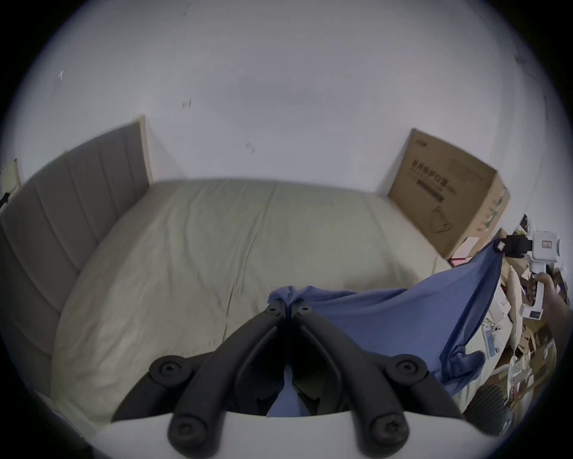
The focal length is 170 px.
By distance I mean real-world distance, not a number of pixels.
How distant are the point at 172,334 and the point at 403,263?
2.376 feet

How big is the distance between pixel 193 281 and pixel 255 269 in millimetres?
164

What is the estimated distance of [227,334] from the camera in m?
0.287

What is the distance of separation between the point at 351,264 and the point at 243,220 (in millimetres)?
386

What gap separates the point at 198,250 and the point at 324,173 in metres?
0.762

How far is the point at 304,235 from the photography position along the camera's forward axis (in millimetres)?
564

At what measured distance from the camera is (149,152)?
2.191 feet

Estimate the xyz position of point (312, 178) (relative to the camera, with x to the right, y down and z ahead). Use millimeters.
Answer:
(142, -291, 926)

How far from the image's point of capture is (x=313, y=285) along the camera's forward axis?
41.6cm

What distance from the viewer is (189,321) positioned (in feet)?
0.948

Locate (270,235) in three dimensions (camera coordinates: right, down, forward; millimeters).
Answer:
(-51, 16, 540)

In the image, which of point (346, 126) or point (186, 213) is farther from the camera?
point (346, 126)

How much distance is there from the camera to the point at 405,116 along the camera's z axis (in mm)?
694

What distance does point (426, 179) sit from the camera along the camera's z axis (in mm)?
708

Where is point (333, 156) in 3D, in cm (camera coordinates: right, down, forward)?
(25.5, -40.5, 85.0)

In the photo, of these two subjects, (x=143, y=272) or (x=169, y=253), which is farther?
(x=169, y=253)

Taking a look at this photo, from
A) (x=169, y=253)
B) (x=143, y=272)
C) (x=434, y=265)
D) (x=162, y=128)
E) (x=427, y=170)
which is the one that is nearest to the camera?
(x=143, y=272)

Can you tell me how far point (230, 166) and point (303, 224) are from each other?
0.518m

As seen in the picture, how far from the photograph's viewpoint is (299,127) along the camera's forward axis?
28.94 inches

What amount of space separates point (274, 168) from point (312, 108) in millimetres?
369

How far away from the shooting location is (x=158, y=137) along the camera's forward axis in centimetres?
63.7

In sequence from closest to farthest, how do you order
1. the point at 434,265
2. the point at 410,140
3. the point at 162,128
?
1. the point at 434,265
2. the point at 162,128
3. the point at 410,140

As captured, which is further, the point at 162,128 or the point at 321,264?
the point at 162,128
